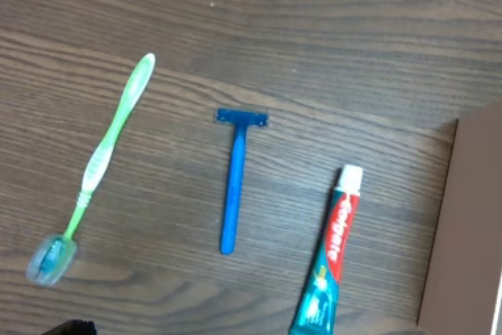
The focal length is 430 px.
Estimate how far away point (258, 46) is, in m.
0.352
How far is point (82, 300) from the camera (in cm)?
31.9
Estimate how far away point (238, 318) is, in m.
0.336
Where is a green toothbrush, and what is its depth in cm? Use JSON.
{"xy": [53, 258], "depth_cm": 30.0}
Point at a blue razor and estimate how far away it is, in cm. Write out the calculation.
Position in the image: (242, 118)
Opposite edges: (225, 254), (242, 110)
Span in pixels = √((242 − 225)² + (254 − 110)²) = 145 px
Actual span ≈ 11.3 cm
Depth = focal length × actual span / span in pixels = 430 × 11.3 / 145 = 33.5 cm
